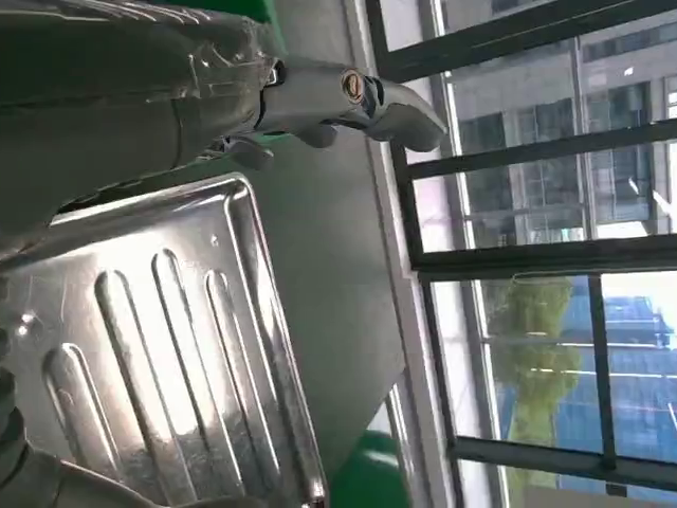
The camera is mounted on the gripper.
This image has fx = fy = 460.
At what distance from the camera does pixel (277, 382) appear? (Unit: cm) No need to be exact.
approximately 40 cm
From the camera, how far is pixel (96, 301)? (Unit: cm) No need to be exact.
approximately 25 cm
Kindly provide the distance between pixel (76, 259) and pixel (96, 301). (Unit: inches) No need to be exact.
approximately 1 in
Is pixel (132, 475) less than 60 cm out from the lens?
yep
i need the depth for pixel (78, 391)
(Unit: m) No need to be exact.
approximately 0.24 m
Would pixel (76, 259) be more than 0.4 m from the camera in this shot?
nope
